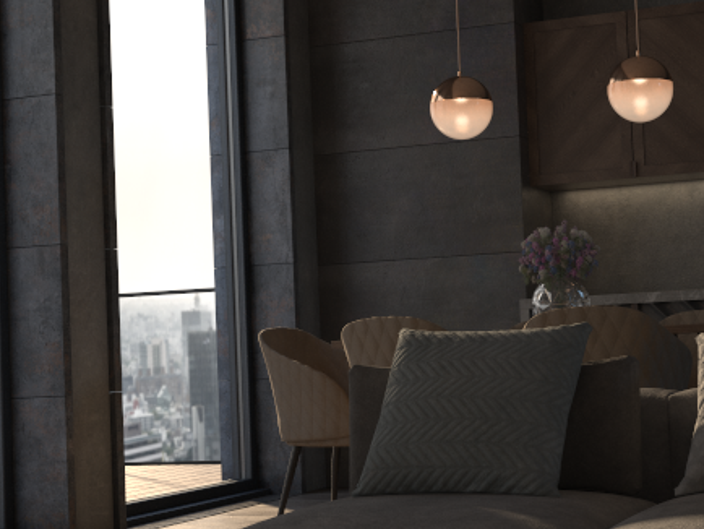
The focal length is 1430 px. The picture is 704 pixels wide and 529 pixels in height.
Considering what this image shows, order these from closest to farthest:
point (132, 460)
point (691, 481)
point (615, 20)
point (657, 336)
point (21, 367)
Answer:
point (691, 481) → point (657, 336) → point (21, 367) → point (132, 460) → point (615, 20)

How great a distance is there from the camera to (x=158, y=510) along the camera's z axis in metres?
6.78

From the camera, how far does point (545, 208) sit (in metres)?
7.70

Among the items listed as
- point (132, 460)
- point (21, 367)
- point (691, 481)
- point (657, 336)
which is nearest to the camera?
point (691, 481)

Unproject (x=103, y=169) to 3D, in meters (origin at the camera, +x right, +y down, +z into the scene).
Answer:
(-1.03, -0.40, 6.18)

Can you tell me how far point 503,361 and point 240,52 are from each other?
4575 mm

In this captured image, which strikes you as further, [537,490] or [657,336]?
[657,336]

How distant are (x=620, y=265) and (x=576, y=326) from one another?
4.21m

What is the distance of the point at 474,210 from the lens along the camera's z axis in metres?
7.48

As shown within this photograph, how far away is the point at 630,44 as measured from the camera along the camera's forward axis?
23.9ft

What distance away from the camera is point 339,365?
583cm

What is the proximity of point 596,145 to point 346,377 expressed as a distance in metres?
2.27

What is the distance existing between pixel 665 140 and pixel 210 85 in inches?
92.8

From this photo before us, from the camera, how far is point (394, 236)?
7675 mm

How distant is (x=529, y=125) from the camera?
750cm

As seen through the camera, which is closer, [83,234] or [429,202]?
[83,234]

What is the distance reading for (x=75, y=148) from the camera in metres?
6.02

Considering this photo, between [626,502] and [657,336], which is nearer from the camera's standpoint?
[626,502]

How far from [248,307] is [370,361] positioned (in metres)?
3.04

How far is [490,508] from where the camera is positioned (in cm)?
306

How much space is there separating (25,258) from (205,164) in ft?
5.49

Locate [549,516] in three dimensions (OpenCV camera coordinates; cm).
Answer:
(41, 53, 299)

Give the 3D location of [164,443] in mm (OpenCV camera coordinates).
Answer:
(-880, 852, 6936)
